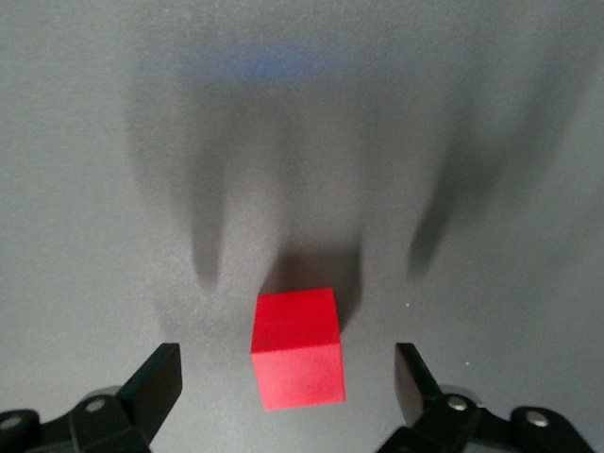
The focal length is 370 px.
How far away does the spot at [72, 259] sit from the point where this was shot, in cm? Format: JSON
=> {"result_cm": 15.7}
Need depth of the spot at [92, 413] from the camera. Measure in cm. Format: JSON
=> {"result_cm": 10.3}
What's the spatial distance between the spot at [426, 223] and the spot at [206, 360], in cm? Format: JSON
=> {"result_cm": 12.8}
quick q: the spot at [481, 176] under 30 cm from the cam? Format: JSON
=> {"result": true}
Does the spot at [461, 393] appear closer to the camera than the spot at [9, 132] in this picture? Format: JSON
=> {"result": false}
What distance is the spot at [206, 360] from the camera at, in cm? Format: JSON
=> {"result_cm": 18.7}
